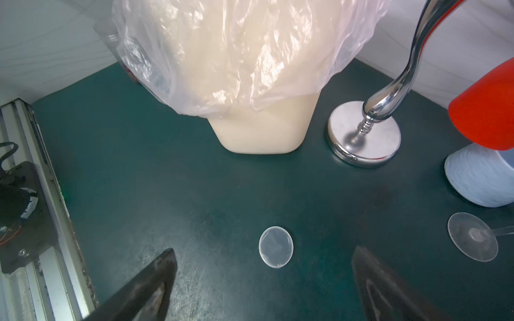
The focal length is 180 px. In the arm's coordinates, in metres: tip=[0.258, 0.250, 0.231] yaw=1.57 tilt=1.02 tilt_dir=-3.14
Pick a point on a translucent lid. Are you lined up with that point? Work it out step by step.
Translucent lid: at (275, 242)
Where the gripper would land if lowered straight down: (266, 270)
Error right in the image ~ 0.016 m
Error up in the image ~ 0.037 m
Image right, in the arm's axes = (cos(yaw), sin(yaw)) = (cos(1.57), sin(1.57)) = (0.001, 1.000)
Image up, in the arm's axes = (-sin(yaw), cos(yaw)) = (-1.000, 0.001)
Move = error right * image right + error up * image up = 0.016 * (0.001, 1.000) + 0.037 * (-1.000, 0.001) = (-0.037, 0.016) m
Goal = tip + move = (0.258, 0.250) + (-0.037, 0.016) = (0.221, 0.266) m
Distance to move = sqrt((-0.037)**2 + 0.016**2) = 0.040 m
Lined up (within 0.02 m)? 0.040 >= 0.02, so no
